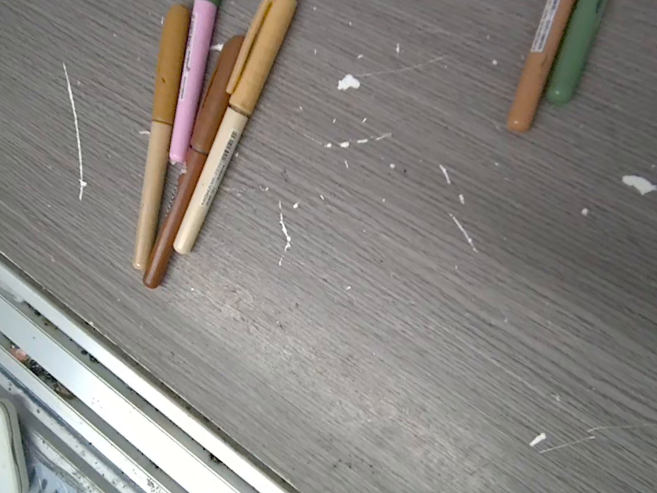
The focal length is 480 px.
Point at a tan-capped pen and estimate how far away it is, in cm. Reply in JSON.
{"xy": [176, 19], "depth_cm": 26.0}
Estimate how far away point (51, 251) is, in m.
0.317
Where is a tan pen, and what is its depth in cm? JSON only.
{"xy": [272, 19], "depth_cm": 24.1}
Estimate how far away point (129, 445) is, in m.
0.309
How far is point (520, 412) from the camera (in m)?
0.228
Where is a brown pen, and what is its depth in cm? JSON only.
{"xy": [214, 103], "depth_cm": 25.7}
